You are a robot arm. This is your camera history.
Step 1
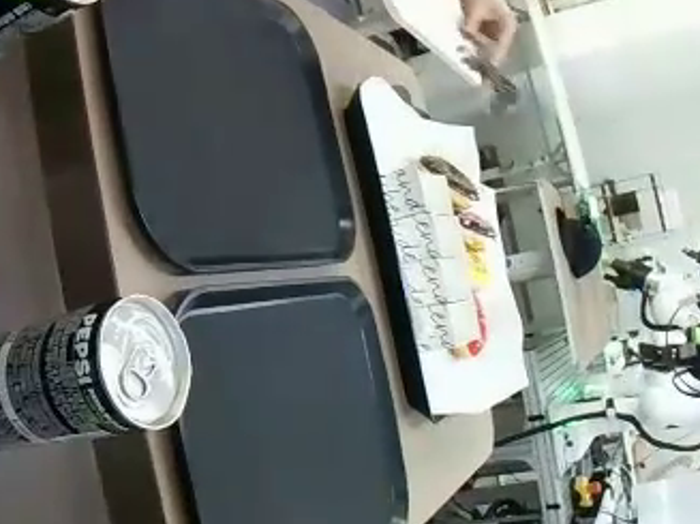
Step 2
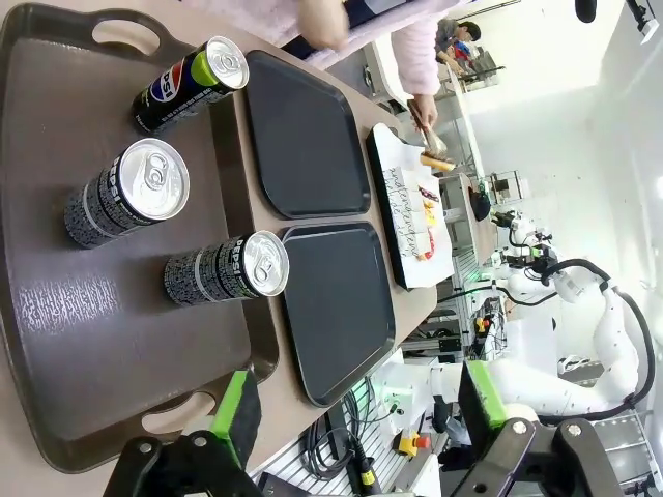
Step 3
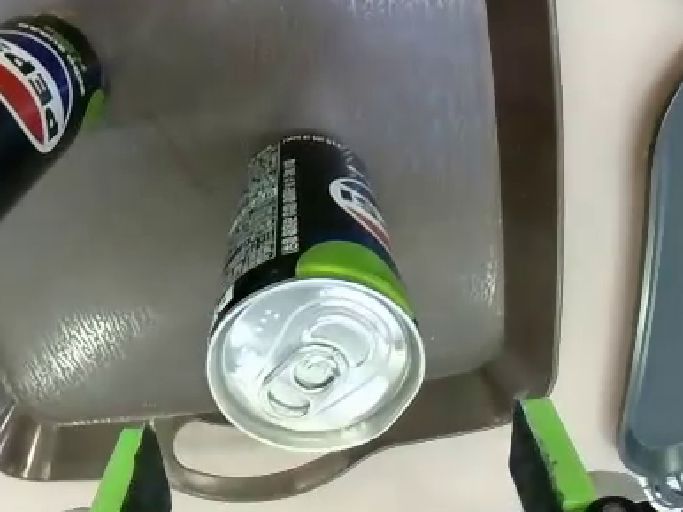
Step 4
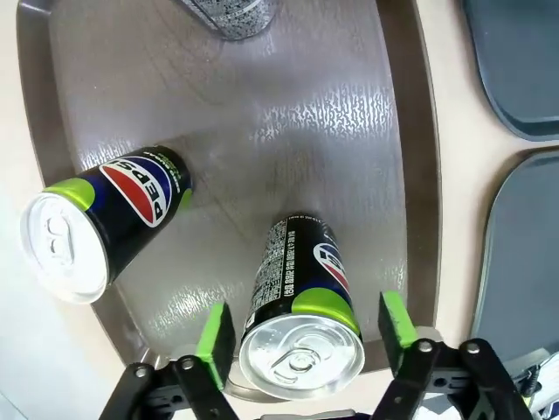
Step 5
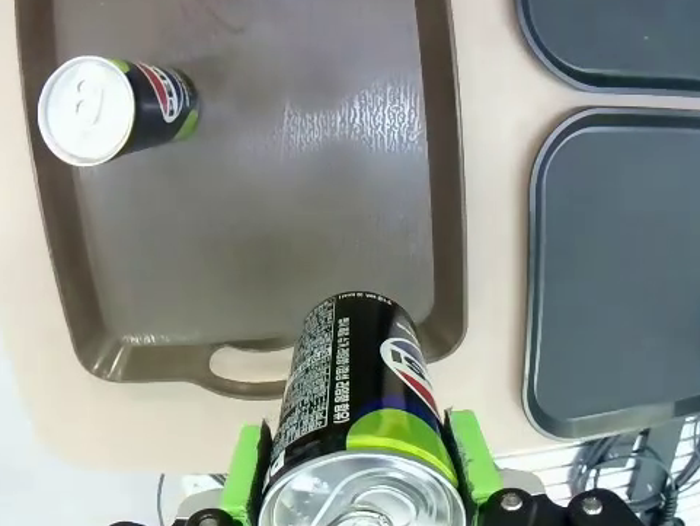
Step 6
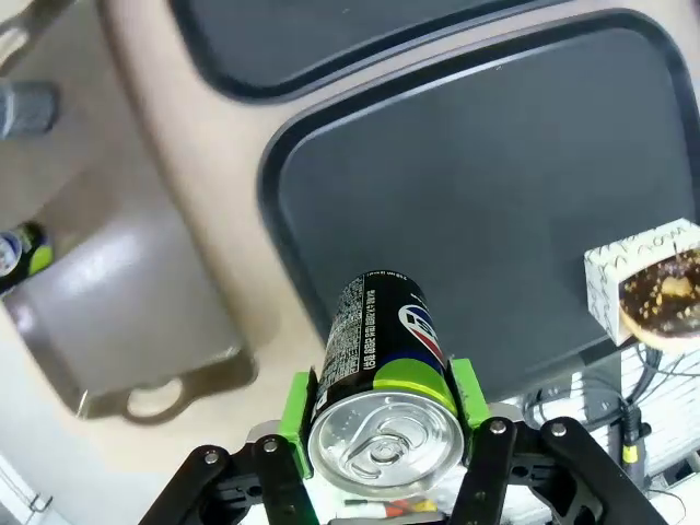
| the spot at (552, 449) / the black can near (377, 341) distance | 7.2 centimetres |
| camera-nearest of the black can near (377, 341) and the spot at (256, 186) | the black can near (377, 341) |
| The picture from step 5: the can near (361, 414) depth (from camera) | 12.8 centimetres |
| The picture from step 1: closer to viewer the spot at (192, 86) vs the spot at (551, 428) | the spot at (192, 86) |
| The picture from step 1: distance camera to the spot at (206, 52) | 60.8 centimetres |
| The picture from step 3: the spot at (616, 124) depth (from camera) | 25.7 centimetres |
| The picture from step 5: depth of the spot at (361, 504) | 11.5 centimetres |
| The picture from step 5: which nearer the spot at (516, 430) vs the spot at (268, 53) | the spot at (268, 53) |
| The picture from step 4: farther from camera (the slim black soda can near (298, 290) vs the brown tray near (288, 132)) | the brown tray |
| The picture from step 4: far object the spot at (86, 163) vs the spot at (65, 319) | the spot at (65, 319) |
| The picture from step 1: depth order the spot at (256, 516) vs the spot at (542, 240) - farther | the spot at (542, 240) |
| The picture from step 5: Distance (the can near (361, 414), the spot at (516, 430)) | 33.5 centimetres |
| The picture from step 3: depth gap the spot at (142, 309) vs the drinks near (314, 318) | 13.6 centimetres |
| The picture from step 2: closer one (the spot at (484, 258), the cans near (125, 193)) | the cans near (125, 193) |
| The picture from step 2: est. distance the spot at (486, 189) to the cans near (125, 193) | 267.9 centimetres |
